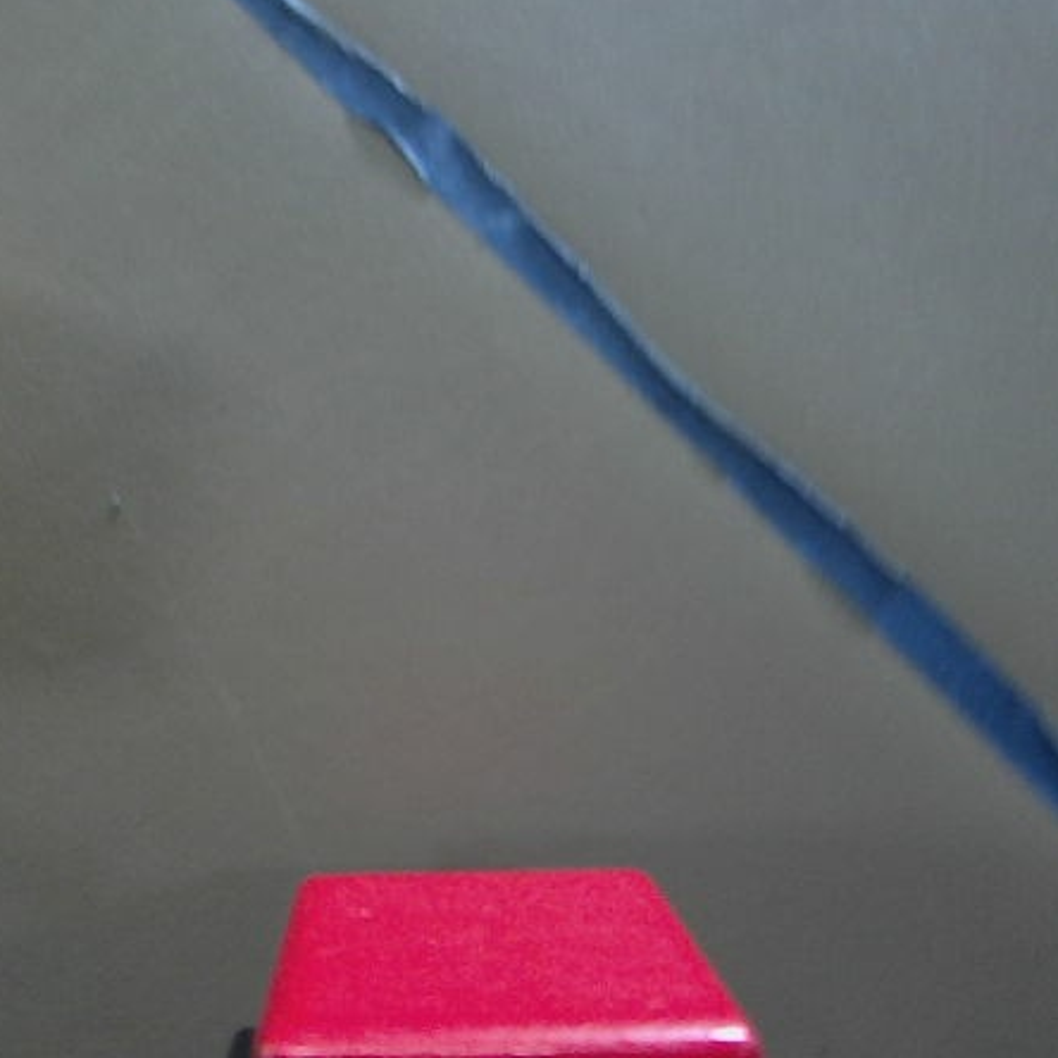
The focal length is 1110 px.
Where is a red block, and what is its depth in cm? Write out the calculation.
Position in the image: (411, 963)
Opposite edges: (279, 963), (706, 963)
Size in pixels = 706 - 279 = 427 px
Physical size ~ 4.9 cm
Distance = focal length * physical size / size in pixels = 1110 * 4.9 / 427 = 12.7 cm
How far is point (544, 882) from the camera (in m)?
0.152
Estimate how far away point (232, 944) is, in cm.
16.9
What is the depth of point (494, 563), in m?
0.174
